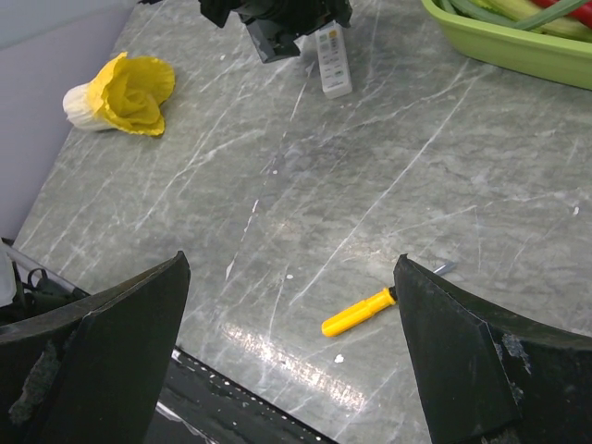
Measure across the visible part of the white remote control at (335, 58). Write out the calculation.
Real size ≈ 3.5 cm
Endpoints: (319, 62), (346, 57)
Size in the image = √((346 - 319)² + (62 - 57)²) = 27 px
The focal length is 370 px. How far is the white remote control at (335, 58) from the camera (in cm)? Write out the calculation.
Distance = focal length · real size / size in the image = 370 · 3.5 / 27 = 48.0 cm
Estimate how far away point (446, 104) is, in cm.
41.2
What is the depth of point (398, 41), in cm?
46.7
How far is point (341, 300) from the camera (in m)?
0.392
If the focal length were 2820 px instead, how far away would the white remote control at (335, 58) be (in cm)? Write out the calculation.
Distance = focal length · real size / size in the image = 2820 · 3.5 / 27 = 365.6 cm
